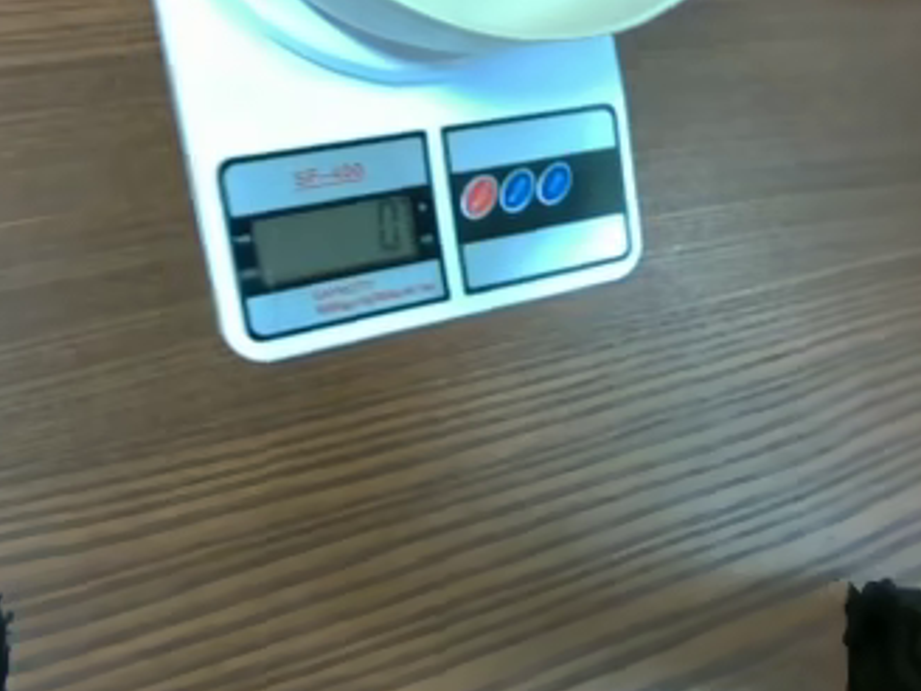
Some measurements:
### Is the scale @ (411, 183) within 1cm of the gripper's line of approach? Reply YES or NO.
NO

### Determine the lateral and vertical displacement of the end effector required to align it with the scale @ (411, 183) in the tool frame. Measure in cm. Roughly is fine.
1cm to the left, 2cm down

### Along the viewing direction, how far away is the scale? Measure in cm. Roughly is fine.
29cm

